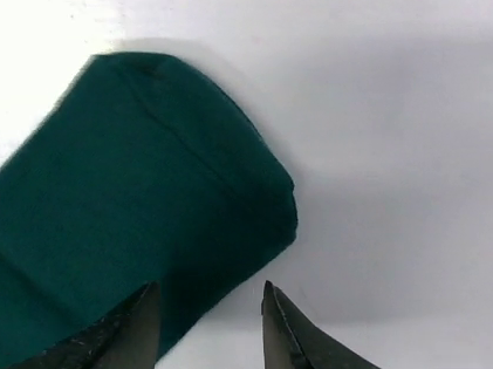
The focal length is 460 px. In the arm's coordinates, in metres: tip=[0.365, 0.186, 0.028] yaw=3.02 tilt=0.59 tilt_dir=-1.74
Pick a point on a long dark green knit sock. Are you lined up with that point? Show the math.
Long dark green knit sock: at (148, 180)
Where the gripper would land: (210, 280)
Offset right in the picture ≈ -0.020 m
Offset up in the picture ≈ 0.037 m
Picture right, in the arm's axes = (cos(yaw), sin(yaw)) = (cos(3.02), sin(3.02)) = (-0.993, 0.121)
Picture up, in the arm's axes = (-sin(yaw), cos(yaw)) = (-0.121, -0.993)
Move = offset right · picture right + offset up · picture up = -0.020 · (-0.993, 0.121) + 0.037 · (-0.121, -0.993) = (0.015, -0.039) m
Goal = tip + move = (0.365, 0.186) + (0.015, -0.039) = (0.380, 0.147) m
Length of the move = √(0.015² + (-0.039)²) = 0.042 m
Lined up (within 0.02 m)? 0.042 ≥ 0.02, so no
